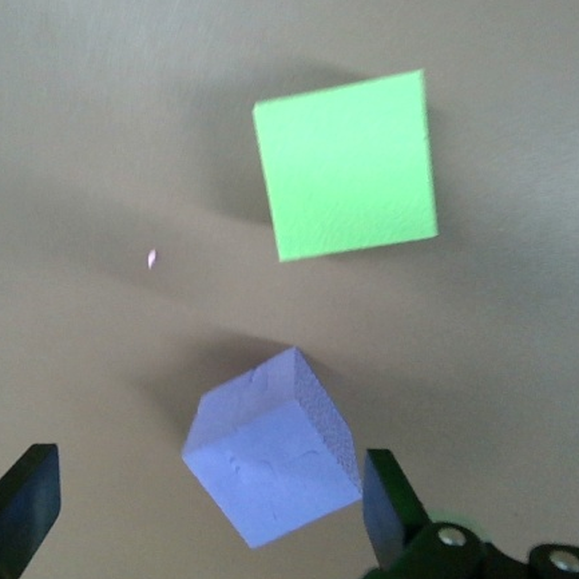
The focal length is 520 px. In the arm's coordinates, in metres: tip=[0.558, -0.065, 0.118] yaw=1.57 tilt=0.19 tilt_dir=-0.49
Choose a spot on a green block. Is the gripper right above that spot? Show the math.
Green block: at (348, 163)
Going straight down, the gripper lands at: (246, 334)
Offset right in the picture ~ 0.046 m
Offset up in the picture ~ 0.093 m
Picture right, in the arm's axes = (cos(yaw), sin(yaw)) = (cos(1.57), sin(1.57)) = (0.001, 1.000)
Picture up, in the arm's axes = (-sin(yaw), cos(yaw)) = (-1.000, 0.001)
Move = offset right * picture right + offset up * picture up = 0.046 * (0.001, 1.000) + 0.093 * (-1.000, 0.001) = (-0.093, 0.046) m
New position = tip + move = (0.558, -0.065) + (-0.093, 0.046) = (0.465, -0.019) m
Length of the move = sqrt((-0.093)**2 + 0.046**2) = 0.104 m
Lined up (within 0.02 m)? 0.104 >= 0.02, so no
